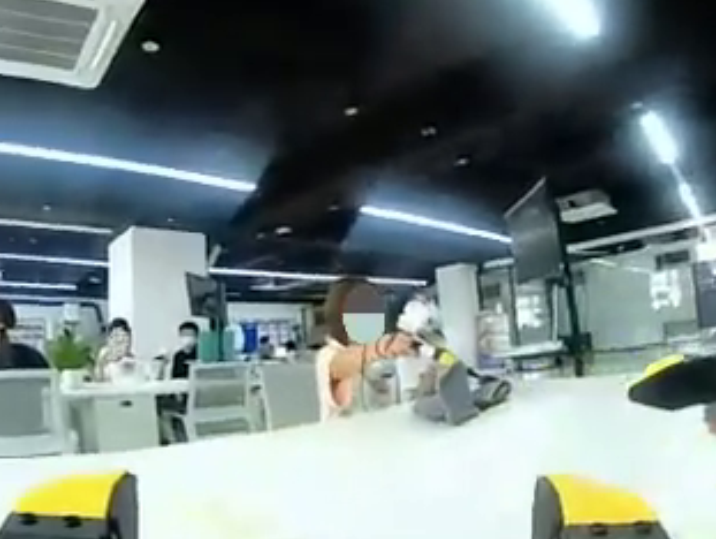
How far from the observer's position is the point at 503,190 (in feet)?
16.92

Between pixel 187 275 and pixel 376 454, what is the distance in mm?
3093

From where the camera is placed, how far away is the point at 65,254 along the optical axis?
5732 millimetres

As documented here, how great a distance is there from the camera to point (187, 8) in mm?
2121

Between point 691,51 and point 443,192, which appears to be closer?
point 691,51

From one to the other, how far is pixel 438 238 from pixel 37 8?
5.20 metres

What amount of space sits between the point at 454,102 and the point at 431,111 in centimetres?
20.0

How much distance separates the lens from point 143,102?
2.90 metres

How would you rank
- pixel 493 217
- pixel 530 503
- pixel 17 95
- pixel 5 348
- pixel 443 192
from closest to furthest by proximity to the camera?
pixel 530 503 → pixel 5 348 → pixel 17 95 → pixel 443 192 → pixel 493 217

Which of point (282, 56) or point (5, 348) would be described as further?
point (282, 56)

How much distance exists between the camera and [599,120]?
364.0 cm

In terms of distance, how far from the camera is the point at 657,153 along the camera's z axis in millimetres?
4255

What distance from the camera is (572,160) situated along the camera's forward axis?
4.43 meters

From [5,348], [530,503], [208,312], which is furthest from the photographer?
[208,312]

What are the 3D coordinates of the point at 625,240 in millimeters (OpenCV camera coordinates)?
(3543, -369, 5747)

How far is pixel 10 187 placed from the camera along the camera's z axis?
388.2cm

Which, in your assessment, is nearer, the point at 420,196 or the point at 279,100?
the point at 279,100

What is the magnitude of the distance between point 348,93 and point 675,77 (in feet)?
8.30

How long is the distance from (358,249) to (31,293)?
4730 millimetres

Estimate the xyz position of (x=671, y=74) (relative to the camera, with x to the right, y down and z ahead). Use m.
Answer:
(2.383, -1.457, 2.904)

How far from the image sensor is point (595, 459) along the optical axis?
669mm

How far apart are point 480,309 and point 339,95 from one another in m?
4.00

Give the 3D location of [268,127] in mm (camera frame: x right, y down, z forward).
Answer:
(-665, -1050, 3462)
